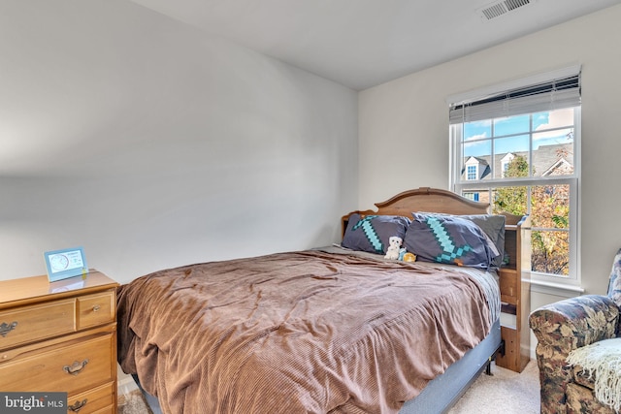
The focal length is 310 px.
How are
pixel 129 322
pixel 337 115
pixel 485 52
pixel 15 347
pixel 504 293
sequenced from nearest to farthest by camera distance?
pixel 15 347, pixel 129 322, pixel 504 293, pixel 485 52, pixel 337 115

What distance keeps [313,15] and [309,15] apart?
3 cm

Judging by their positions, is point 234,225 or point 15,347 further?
point 234,225

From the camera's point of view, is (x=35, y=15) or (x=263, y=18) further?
(x=263, y=18)

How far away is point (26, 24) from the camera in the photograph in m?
1.64

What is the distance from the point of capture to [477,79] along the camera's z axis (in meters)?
2.62

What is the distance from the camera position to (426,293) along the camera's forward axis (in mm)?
1449

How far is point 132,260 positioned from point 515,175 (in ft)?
9.67

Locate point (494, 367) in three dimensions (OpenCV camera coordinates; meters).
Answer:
(1.27, 1.11, 2.11)

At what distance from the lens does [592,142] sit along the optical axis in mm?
2094

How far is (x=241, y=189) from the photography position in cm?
252

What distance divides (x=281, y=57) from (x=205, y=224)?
1612 millimetres

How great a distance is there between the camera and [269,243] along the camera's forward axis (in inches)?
108

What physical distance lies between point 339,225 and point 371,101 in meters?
1.44

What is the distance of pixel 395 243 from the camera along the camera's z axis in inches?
95.0

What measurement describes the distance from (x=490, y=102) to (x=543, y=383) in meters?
2.07

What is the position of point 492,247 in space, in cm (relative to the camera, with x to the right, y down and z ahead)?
(124, 28, 209)

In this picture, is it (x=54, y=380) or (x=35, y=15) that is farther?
(x=35, y=15)

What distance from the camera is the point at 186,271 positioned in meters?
1.86

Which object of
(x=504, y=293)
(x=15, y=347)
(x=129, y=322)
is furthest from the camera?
(x=504, y=293)

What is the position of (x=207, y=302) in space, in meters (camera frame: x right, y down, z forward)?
(-0.43, 0.40, 1.28)

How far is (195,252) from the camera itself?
2.27m

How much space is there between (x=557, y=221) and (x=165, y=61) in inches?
121
